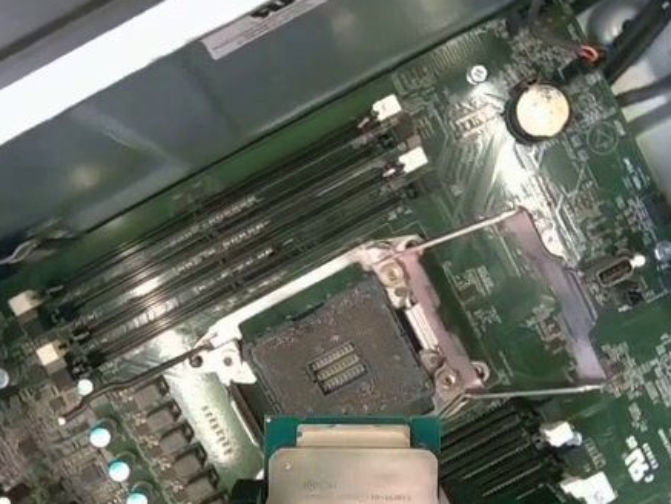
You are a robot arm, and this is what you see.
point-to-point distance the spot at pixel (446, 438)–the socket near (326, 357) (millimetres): 57
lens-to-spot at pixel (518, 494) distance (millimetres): 236
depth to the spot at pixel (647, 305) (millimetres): 244
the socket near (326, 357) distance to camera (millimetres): 235
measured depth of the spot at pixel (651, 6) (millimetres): 248
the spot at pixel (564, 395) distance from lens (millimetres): 243
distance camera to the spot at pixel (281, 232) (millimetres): 233
